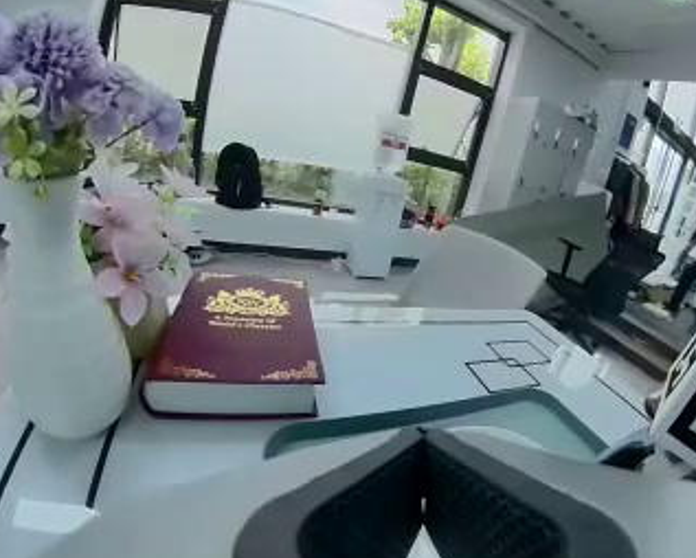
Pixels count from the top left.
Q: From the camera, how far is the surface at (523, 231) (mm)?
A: Close to 2598 millimeters.
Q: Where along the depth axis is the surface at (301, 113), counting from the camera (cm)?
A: Its depth is about 270.5 centimeters.
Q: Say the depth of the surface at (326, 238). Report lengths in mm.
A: Maybe 2838 millimeters.
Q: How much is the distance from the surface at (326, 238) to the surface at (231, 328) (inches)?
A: Just about 99.0 inches.
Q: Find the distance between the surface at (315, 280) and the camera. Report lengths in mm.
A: The surface at (315, 280) sits about 2559 millimeters away.
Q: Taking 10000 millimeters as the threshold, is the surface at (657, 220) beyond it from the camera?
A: No
